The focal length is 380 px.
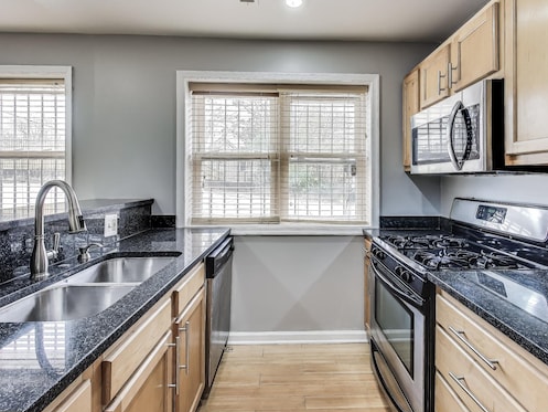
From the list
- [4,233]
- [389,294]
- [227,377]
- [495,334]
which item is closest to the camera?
[495,334]

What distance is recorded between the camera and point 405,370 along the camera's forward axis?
5.70 feet

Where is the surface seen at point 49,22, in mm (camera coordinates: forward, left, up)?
(2738, 1577, 1290)

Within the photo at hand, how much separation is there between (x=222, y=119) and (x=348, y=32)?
1164 millimetres

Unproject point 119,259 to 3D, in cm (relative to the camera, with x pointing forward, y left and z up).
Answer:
(207, 82, -28)

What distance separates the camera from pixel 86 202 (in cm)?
264

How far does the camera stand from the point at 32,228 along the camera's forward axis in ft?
5.29

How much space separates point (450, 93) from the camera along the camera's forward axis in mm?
2040

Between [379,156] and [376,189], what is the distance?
0.86 feet

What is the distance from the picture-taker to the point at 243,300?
2989 mm

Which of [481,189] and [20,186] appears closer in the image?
[481,189]

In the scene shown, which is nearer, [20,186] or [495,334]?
[495,334]

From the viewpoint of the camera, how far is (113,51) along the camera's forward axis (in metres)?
2.93

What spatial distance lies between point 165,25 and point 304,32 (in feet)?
3.28

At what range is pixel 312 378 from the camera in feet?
7.96

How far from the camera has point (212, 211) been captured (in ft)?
10.00

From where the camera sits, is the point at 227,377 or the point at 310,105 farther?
the point at 310,105

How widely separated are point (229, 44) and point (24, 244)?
2.04m

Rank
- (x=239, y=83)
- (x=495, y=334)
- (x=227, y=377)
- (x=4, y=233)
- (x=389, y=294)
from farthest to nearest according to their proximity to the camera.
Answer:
(x=239, y=83) → (x=227, y=377) → (x=389, y=294) → (x=4, y=233) → (x=495, y=334)

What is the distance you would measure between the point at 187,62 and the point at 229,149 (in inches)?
28.8

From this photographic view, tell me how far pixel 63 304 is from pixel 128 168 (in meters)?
1.59

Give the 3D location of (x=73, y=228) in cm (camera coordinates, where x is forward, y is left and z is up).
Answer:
(150, 77, -8)

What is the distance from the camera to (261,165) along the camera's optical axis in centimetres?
302
